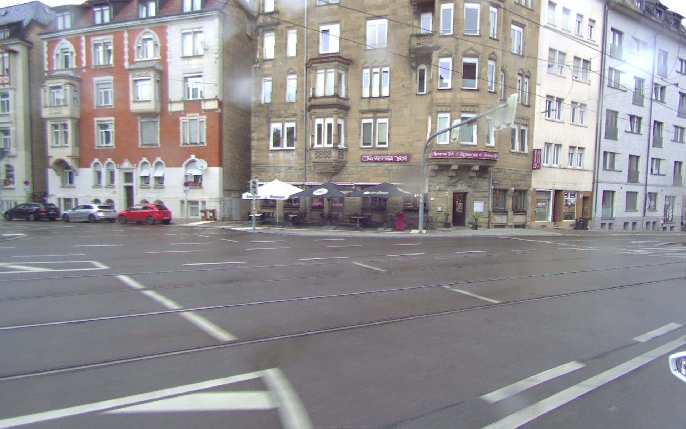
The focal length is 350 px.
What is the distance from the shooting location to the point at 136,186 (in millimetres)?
31329

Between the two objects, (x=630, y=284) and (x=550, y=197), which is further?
(x=550, y=197)

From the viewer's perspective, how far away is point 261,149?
1098 inches

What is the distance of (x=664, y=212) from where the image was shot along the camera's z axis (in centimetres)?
3864

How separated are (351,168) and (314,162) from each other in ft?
9.08

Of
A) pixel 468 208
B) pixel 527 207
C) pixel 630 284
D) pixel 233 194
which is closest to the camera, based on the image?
pixel 630 284

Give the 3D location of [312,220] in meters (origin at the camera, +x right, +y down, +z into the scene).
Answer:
(-2.52, 0.21, 26.98)

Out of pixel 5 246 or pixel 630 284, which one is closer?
pixel 630 284

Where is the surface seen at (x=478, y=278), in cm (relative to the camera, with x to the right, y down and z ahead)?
(293, 130, 777)

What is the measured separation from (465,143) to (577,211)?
49.1 feet

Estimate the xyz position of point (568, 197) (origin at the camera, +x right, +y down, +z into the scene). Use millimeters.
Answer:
(19257, -1582, 30418)

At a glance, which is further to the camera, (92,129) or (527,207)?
(92,129)

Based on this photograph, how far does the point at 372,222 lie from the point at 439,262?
15.5m

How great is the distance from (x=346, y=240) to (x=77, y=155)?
31896 millimetres

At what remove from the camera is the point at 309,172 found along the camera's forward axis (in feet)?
88.4

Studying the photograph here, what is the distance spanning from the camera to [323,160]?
25.7 meters

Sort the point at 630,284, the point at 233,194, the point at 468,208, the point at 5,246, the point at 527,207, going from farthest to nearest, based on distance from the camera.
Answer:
the point at 233,194 > the point at 527,207 > the point at 468,208 > the point at 5,246 > the point at 630,284

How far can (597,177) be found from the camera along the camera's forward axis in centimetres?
3164

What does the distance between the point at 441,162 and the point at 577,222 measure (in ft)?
49.1

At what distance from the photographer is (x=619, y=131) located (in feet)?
108

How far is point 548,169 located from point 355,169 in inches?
629

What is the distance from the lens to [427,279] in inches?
292

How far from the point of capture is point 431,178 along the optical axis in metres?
24.6
